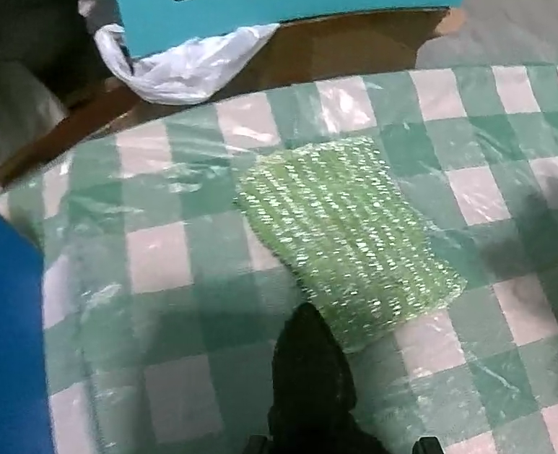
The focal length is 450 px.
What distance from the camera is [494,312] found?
0.20 m

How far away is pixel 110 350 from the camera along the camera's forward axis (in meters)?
0.18

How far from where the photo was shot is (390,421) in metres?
0.17

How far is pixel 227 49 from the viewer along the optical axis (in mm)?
387

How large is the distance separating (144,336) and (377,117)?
0.17 metres

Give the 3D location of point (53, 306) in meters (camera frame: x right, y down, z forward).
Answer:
(-0.116, 0.033, 0.202)

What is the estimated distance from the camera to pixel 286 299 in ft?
0.66

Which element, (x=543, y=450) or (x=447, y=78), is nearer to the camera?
(x=543, y=450)

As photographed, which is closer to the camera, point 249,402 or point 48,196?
point 249,402

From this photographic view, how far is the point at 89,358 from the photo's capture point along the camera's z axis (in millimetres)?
180

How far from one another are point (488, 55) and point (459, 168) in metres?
0.78

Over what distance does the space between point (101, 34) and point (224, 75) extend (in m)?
0.14

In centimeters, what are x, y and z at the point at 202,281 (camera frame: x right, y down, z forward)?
(-3.6, 2.4, 20.4)

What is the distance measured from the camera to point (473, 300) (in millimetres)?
200

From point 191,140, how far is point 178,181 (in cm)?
2.5

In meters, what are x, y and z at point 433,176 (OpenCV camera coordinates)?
(0.083, -0.030, 0.233)

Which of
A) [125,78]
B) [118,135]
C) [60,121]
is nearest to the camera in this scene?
[118,135]

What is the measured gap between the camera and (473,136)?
0.24 m

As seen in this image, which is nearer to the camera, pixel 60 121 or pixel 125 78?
pixel 125 78

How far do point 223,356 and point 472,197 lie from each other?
155 millimetres

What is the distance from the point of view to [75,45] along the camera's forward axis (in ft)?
2.11

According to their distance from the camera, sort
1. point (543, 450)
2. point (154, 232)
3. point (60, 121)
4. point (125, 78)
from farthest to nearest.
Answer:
1. point (60, 121)
2. point (125, 78)
3. point (154, 232)
4. point (543, 450)

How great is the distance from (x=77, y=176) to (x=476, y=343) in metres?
0.23
